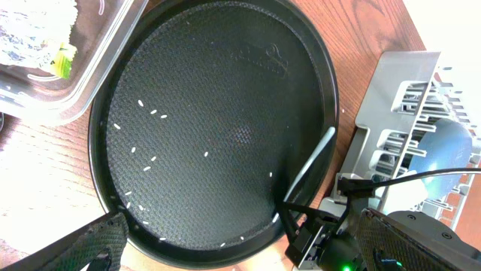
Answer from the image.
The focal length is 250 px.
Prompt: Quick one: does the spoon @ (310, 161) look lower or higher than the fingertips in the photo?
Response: In the photo, the spoon @ (310, 161) appears higher than the fingertips.

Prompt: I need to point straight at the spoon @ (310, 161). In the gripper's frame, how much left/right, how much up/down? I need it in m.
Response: Go 0.110 m to the right and 0.138 m down.

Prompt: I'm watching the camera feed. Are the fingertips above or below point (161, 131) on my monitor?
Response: In the image, the fingertips are below point (161, 131).

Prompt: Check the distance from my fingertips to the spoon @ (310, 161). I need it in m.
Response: Close to 0.320 m.

